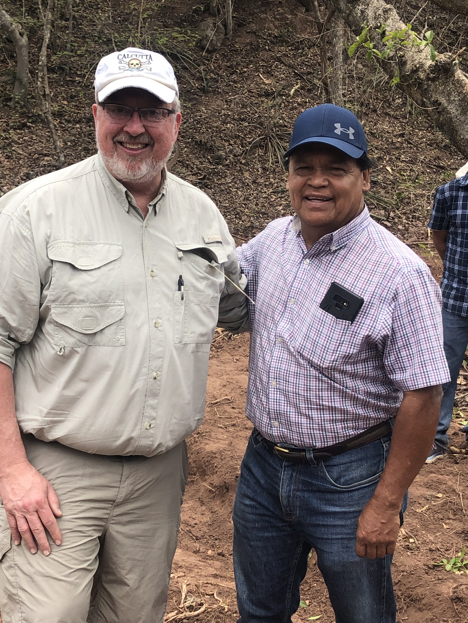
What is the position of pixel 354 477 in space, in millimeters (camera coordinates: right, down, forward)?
(495, 683, 2578)

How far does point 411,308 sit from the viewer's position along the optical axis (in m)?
2.41

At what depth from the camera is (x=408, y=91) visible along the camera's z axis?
425 cm

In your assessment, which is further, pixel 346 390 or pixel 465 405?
pixel 465 405

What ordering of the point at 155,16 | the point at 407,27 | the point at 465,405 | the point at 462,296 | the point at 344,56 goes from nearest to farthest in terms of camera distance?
the point at 407,27 → the point at 462,296 → the point at 465,405 → the point at 344,56 → the point at 155,16

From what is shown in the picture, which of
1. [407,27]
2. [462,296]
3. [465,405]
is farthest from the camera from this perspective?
[465,405]

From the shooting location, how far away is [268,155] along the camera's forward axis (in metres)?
11.6

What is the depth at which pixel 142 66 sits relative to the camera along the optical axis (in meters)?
2.66

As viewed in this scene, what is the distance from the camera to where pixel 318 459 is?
8.54 feet

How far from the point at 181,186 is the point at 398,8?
11.1 m

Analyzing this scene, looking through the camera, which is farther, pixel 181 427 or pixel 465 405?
pixel 465 405

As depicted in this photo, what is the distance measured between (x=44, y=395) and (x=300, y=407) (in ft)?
3.46

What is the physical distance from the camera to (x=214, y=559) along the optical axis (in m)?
4.55

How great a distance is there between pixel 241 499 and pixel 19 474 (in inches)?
38.9

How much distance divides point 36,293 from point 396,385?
1.47 metres

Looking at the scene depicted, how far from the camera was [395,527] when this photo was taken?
8.23ft

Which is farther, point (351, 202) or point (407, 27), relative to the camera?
point (407, 27)

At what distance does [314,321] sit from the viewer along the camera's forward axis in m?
2.59

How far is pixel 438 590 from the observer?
3.91 m

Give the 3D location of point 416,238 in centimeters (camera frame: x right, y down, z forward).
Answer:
(283, -113, 973)

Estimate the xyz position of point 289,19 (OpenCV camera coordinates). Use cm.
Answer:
(132, -692, 1488)

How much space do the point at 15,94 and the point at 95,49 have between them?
233 cm

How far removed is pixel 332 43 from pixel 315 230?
8203mm
